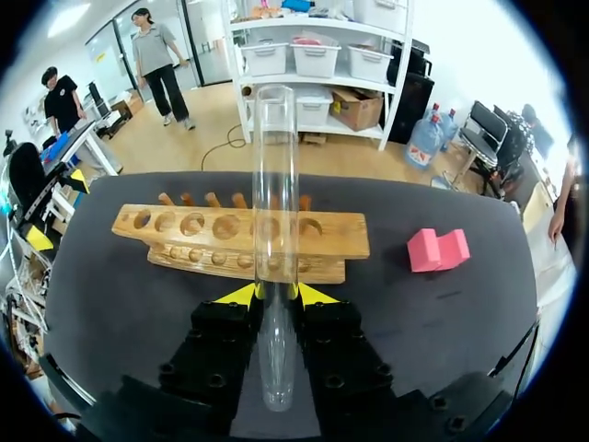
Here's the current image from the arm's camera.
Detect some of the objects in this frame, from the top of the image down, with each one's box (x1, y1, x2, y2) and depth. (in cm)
1. white plastic bin: [241, 43, 288, 76]; 93.1 cm
2. white plastic bin: [291, 44, 341, 77]; 89.0 cm
3. white plastic bin: [349, 46, 394, 83]; 88.3 cm
4. white metal shelf: [239, 64, 396, 94]; 99.9 cm
5. black speaker: [380, 73, 434, 144]; 102.4 cm
6. white plastic bin: [295, 85, 333, 127]; 118.7 cm
7. cardboard box: [330, 88, 384, 132]; 115.2 cm
8. large blue water bottle: [405, 114, 444, 169]; 109.3 cm
9. white metal shelf: [248, 115, 384, 139]; 135.5 cm
10. pink block: [408, 228, 442, 273]; 17.4 cm

